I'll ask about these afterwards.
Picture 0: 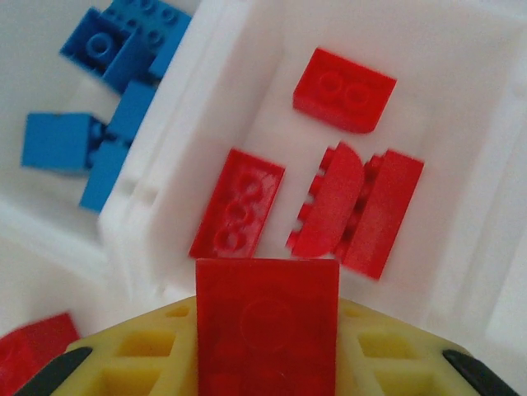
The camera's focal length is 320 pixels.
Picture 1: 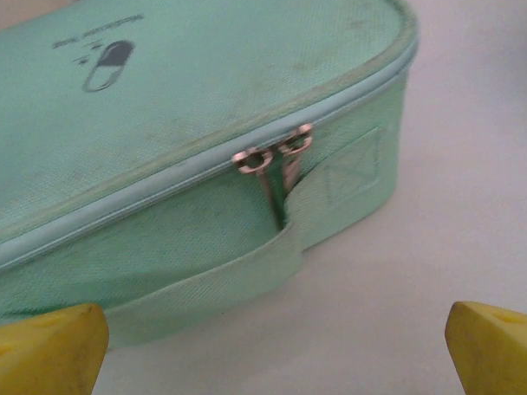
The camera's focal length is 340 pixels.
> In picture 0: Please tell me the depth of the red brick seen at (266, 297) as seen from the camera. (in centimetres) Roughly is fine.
7
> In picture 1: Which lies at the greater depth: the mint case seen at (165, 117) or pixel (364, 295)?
pixel (364, 295)
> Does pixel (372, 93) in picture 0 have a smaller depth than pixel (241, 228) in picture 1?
no
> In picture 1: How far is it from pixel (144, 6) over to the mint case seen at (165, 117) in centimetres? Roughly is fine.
12
